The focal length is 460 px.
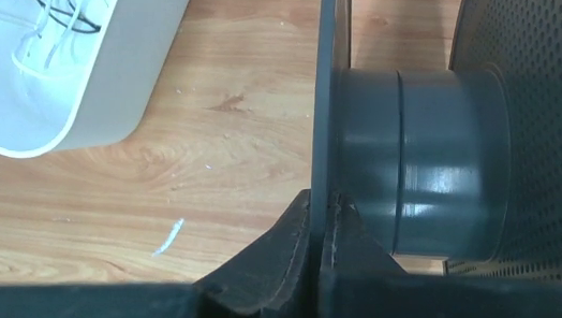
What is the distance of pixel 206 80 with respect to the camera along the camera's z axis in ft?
1.024

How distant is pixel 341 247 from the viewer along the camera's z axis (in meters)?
0.095

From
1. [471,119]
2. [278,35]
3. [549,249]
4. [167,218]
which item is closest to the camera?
[549,249]

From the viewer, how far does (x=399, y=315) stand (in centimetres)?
3.2

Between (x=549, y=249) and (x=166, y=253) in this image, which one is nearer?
(x=549, y=249)

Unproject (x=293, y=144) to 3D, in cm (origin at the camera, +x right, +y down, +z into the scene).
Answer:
(0.9, -1.0, 30.4)

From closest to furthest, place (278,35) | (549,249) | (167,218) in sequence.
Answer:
(549,249)
(278,35)
(167,218)

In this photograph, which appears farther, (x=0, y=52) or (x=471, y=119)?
(x=0, y=52)

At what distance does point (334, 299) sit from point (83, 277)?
0.343 m

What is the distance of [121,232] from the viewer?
33.1cm

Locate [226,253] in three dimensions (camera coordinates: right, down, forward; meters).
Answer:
(-0.035, 0.063, 0.318)

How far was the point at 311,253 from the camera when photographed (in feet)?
0.320

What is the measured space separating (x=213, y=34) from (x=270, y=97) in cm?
5.6

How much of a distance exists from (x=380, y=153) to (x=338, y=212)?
0.147ft

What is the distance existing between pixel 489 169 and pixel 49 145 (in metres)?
0.210

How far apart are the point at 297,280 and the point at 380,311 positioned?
0.052 m

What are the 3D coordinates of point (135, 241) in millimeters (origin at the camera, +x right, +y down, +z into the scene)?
(-98, 56, 329)

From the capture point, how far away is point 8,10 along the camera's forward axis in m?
0.303

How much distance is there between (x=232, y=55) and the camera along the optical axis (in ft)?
1.010

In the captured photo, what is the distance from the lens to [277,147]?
12.07 inches

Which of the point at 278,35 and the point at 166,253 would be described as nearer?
the point at 278,35

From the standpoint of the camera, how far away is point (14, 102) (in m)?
0.304

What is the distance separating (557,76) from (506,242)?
0.195 feet
